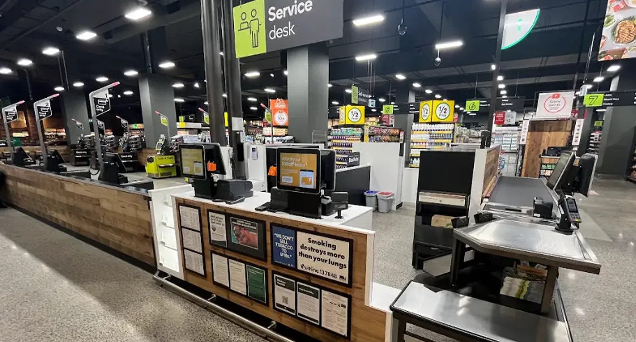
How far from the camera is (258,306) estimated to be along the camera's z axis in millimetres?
2164

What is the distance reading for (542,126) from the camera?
8289mm

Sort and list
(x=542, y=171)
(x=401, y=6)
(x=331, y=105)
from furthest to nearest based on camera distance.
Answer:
(x=331, y=105)
(x=542, y=171)
(x=401, y=6)

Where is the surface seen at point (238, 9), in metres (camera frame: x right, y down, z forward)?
(-0.83, -1.70, 2.68)

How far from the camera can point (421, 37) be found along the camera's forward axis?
7789 millimetres

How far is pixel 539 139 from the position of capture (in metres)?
8.32

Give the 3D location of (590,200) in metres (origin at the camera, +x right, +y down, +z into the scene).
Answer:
(6.92, 0.75, 6.49)

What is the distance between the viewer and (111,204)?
3.24m

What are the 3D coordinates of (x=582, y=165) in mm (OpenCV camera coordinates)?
(2208, -44, 2135)

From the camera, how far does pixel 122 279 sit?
9.52 ft

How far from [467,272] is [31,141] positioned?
22.6 metres

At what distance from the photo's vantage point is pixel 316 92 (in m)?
7.15

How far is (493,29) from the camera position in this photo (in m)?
7.35

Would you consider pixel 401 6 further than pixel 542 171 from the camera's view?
No

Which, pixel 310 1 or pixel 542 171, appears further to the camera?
pixel 542 171

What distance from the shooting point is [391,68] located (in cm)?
969

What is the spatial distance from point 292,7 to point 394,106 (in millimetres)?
9872

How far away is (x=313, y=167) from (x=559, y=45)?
9.47 m

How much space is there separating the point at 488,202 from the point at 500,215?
83cm

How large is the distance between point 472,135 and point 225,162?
13681 mm

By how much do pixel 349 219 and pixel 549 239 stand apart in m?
1.19

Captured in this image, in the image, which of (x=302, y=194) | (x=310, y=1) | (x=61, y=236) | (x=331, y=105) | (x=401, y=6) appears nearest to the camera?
(x=302, y=194)
